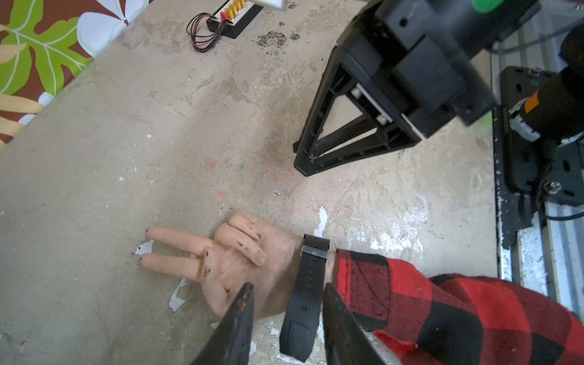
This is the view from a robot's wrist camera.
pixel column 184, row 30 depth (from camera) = 0.431 metres
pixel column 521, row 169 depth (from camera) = 0.249 metres
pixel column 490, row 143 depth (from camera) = 0.276 metres
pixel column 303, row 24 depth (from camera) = 0.410 metres
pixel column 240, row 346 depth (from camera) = 0.071 metres
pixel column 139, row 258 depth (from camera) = 0.246 metres
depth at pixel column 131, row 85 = 0.372 metres
